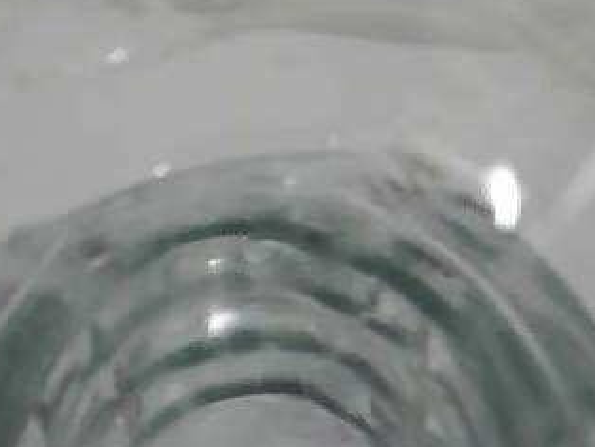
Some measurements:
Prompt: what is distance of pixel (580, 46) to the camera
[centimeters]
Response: 48.6

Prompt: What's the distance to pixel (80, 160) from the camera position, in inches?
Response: 15.8

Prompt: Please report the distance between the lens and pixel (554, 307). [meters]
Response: 0.320

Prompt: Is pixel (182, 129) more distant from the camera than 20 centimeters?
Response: Yes

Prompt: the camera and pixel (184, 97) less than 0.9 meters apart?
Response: Yes

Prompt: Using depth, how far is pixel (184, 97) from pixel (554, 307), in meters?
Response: 0.211

